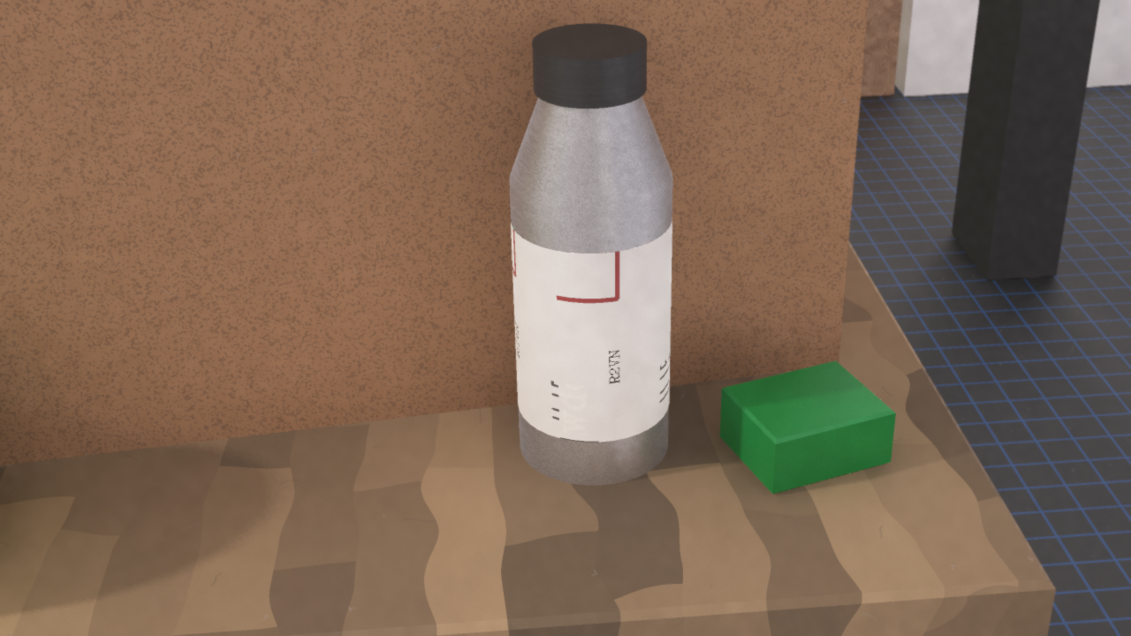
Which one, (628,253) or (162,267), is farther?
(162,267)

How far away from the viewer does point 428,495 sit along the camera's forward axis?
0.42 m

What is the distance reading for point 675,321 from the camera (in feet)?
1.51

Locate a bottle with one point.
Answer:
[592,261]

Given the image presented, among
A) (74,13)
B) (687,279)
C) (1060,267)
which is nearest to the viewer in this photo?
(74,13)

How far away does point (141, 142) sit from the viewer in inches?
15.81

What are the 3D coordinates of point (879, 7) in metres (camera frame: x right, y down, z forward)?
(0.691, -0.683, 3.247)

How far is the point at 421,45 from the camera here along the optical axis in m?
0.40

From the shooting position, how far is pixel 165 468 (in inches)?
17.20

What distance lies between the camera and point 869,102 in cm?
332.2

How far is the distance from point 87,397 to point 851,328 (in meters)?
0.25

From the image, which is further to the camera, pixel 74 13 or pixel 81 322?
pixel 81 322

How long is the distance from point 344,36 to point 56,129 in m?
0.08

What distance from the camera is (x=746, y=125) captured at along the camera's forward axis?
0.43m

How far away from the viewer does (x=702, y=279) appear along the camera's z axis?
456 millimetres

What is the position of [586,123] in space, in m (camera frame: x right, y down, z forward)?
(0.005, -0.050, 0.380)

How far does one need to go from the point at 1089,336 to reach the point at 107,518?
2191 millimetres
